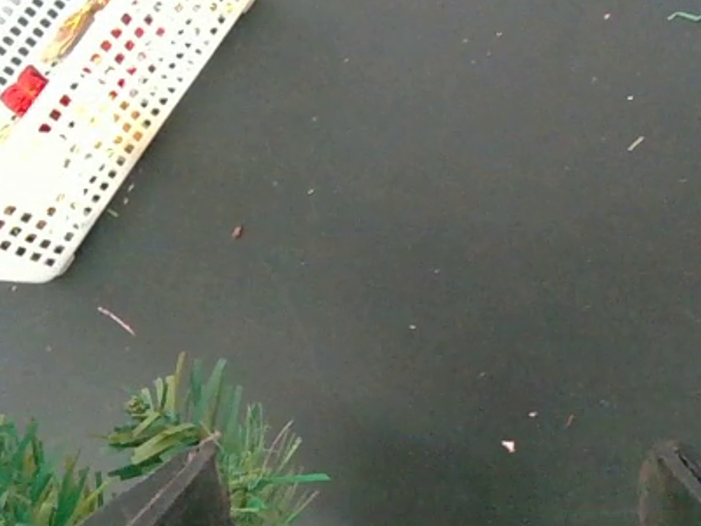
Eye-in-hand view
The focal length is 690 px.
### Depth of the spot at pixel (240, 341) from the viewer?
Around 0.408 m

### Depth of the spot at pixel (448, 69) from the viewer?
Around 0.412 m

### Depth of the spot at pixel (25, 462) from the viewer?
Around 0.167 m

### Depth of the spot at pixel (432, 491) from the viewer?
Around 0.322 m

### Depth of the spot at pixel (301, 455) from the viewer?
Around 0.362 m

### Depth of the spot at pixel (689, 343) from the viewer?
Around 0.290 m

